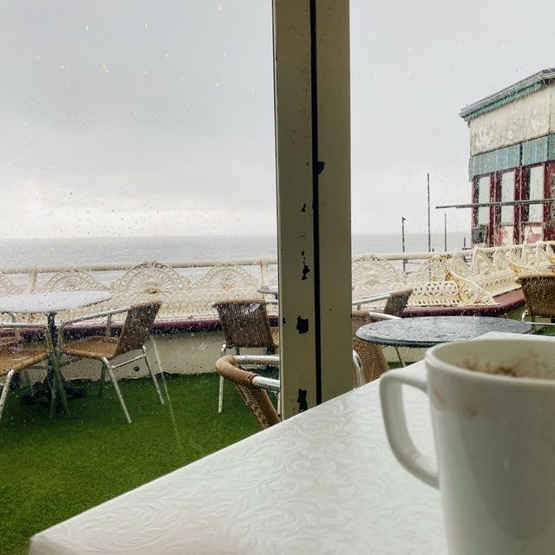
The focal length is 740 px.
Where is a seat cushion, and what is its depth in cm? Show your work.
Location: (92, 347)
Edge pixels: (62, 349), (116, 346)
Size in the image = √((116 - 62)² + (349 - 346)²) = 54 px
Actual size ≈ 32.8 cm
Depth = focal length · actual size / size in the image = 740 · 32.8 / 54 = 449.5 cm
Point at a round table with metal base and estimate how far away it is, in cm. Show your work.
Location: (436, 329)
Edge pixels: (356, 335), (528, 324)
Size in the image = √((528 - 356)² + (335 - 324)²) = 172 px
Actual size ≈ 77.6 cm
Depth = focal length · actual size / size in the image = 740 · 77.6 / 172 = 333.9 cm
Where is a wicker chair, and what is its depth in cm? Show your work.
Location: (115, 344)
Edge pixels: (66, 362), (160, 304)
Size in the image = √((160 - 66)² + (362 - 304)²) = 110 px
Actual size ≈ 65.9 cm
Depth = focal length · actual size / size in the image = 740 · 65.9 / 110 = 443.3 cm
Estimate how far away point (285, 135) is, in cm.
258.5
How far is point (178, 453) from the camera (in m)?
3.763
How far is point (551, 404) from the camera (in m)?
1.587
